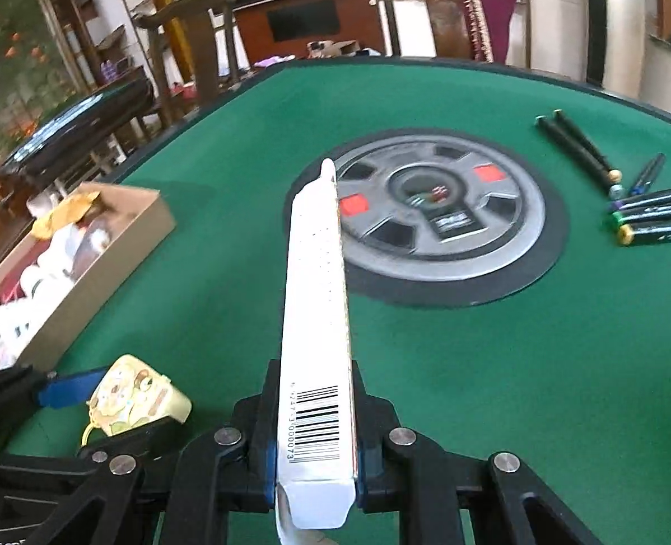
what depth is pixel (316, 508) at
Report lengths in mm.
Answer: That's 66 mm.
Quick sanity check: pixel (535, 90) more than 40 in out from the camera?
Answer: No
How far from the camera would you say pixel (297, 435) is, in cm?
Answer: 7.4 cm.
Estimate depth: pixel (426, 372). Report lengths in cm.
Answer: 16.6 cm, roughly.
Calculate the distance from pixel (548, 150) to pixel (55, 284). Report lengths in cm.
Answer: I get 47.8 cm.
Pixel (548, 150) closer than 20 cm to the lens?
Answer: No
